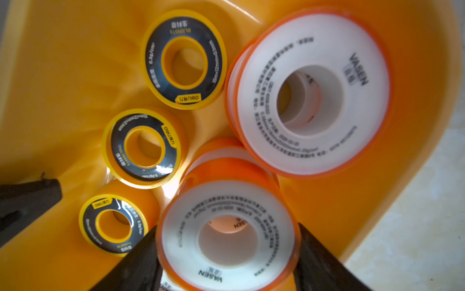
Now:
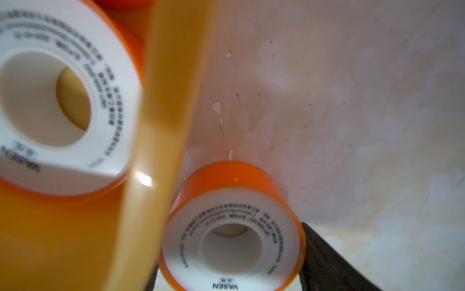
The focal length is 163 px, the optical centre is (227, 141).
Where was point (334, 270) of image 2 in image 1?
on the gripper
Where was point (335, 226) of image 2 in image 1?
out of view
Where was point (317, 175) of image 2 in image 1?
out of view
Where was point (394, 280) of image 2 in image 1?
out of view
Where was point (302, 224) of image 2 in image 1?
on the gripper
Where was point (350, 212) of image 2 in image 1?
out of view
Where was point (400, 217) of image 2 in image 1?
out of view
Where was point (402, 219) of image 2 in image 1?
out of view
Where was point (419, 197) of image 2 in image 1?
out of view
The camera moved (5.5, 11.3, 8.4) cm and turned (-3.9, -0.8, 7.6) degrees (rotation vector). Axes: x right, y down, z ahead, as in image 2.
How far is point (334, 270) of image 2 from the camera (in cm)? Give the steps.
Match in image 1: it moves with the camera, so can't triangulate
Depth by eye ≈ 6.2 cm
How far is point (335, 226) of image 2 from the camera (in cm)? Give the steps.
Match in image 1: out of view, so can't triangulate
Depth by eye ≈ 11.0 cm
